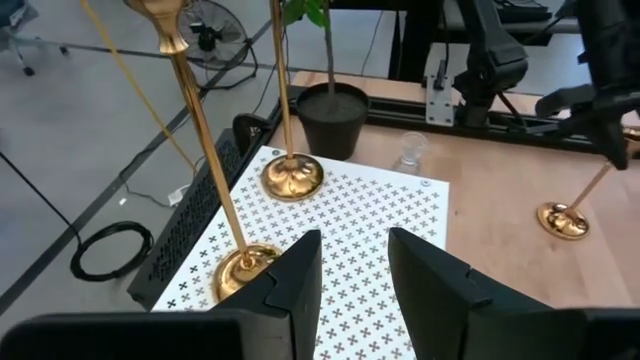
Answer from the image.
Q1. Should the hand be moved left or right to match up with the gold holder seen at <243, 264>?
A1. Looks like left.

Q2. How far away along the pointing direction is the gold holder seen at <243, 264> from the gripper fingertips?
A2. 12.9 cm along the approach axis.

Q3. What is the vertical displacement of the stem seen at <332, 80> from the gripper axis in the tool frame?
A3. Looks like 3.5 cm up.

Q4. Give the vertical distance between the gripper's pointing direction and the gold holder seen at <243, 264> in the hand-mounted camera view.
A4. Jog 9.7 cm down.

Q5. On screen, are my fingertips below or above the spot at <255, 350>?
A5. In the shot, the fingertips are above the spot at <255, 350>.

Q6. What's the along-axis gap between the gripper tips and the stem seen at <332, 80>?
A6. That'd be 41.6 cm.

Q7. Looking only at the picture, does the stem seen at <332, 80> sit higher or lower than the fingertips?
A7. In the picture, the stem seen at <332, 80> appears higher than the fingertips.

